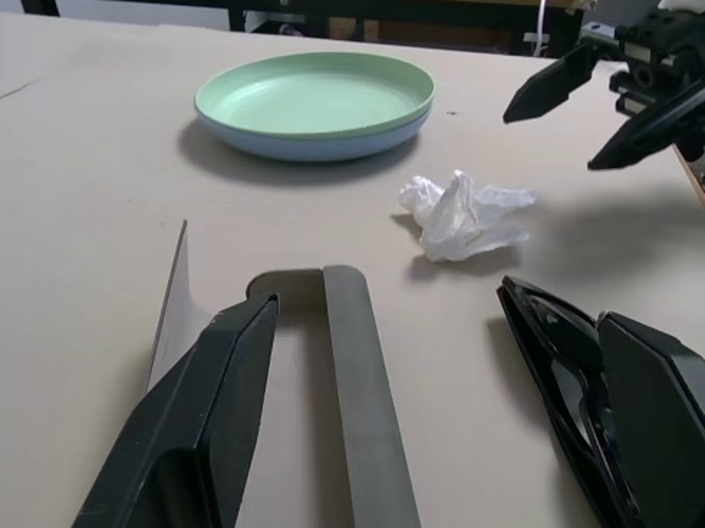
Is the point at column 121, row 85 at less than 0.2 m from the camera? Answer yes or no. No.
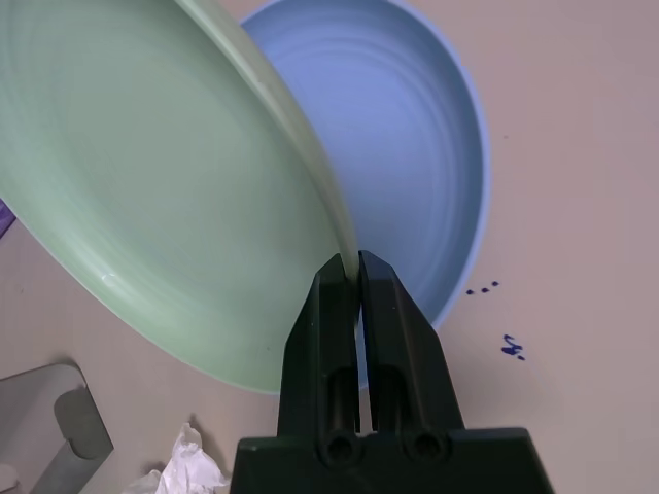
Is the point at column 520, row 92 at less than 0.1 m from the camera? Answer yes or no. No.
